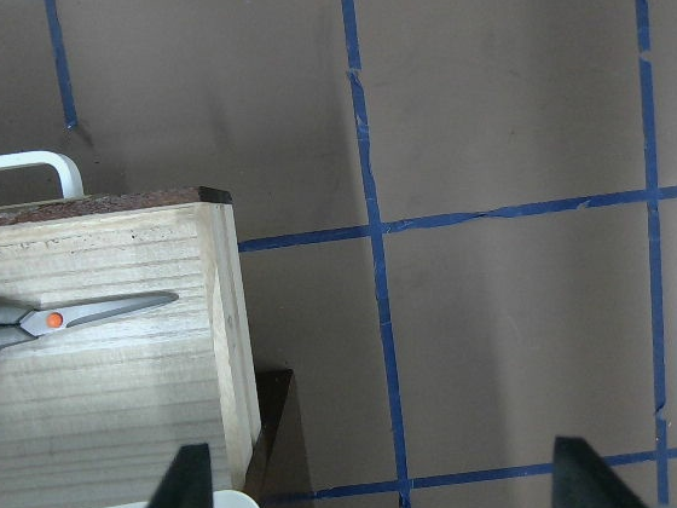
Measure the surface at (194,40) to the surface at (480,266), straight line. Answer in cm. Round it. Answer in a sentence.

It comes to 31 cm.

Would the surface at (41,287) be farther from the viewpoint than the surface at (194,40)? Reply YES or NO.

NO

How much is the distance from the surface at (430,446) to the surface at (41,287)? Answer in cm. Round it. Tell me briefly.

roughly 35 cm

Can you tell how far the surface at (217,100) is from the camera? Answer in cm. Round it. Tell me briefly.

About 47 cm.

